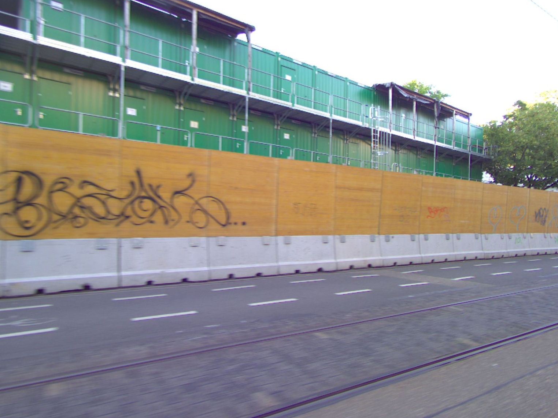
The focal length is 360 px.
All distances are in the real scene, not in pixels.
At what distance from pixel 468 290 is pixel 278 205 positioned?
4745 millimetres

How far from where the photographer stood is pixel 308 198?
10.3 meters

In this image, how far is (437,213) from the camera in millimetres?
13790

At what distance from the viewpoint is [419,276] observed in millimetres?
9517

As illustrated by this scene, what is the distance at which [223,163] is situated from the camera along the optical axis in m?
8.75

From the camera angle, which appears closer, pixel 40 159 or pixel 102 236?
pixel 40 159

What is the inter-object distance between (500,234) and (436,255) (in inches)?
194

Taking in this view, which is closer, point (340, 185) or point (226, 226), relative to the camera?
point (226, 226)

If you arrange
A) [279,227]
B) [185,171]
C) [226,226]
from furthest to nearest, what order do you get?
1. [279,227]
2. [226,226]
3. [185,171]

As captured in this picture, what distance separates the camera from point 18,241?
634 cm

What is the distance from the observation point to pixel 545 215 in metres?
19.0

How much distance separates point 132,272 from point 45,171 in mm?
2534

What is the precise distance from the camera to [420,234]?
1320cm

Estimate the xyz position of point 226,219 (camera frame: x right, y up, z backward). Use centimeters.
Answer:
(-130, -24, -891)

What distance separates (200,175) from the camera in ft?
27.6

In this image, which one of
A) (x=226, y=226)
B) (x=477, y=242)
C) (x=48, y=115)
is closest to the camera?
(x=226, y=226)

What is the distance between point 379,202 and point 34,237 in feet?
31.5

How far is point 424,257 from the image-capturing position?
13166mm

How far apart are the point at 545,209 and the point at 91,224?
2081 cm

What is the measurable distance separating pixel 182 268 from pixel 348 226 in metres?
5.42

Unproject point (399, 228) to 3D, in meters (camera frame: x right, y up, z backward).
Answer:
(4.07, -0.63, -12.62)

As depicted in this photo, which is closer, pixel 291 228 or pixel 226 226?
pixel 226 226

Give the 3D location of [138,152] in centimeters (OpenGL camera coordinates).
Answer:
(-303, 118, -760)
